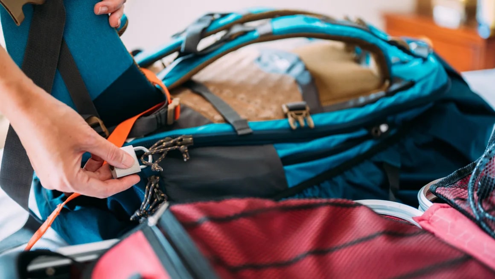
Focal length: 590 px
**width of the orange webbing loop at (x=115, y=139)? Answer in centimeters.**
1.7 cm.

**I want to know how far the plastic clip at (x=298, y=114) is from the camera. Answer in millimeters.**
873 mm.

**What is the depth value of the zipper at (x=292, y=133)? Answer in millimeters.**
854 mm.

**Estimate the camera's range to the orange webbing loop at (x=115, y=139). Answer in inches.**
30.1 in.

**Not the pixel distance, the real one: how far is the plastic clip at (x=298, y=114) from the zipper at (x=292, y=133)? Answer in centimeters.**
3.5 cm.

